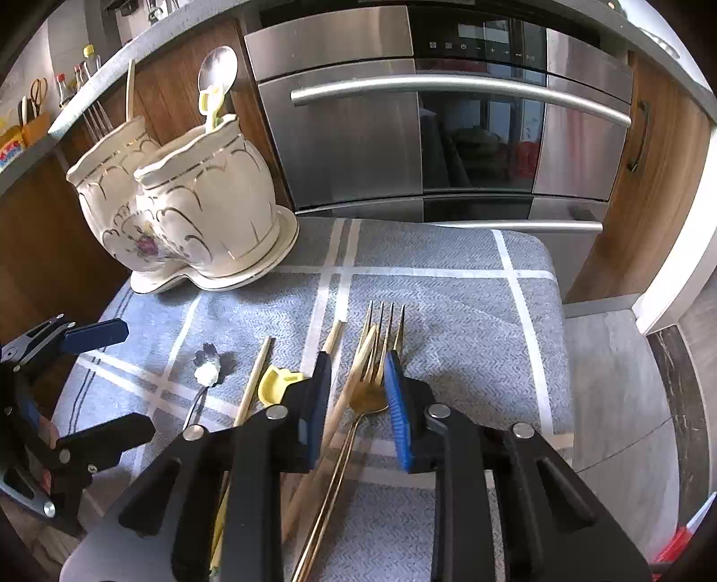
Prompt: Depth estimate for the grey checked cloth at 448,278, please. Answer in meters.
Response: 0.179 meters

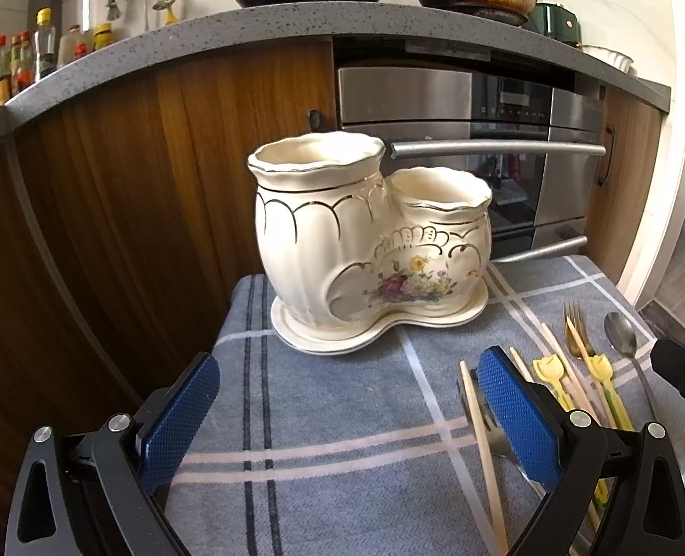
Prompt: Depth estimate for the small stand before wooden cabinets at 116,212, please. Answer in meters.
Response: 0.347 meters

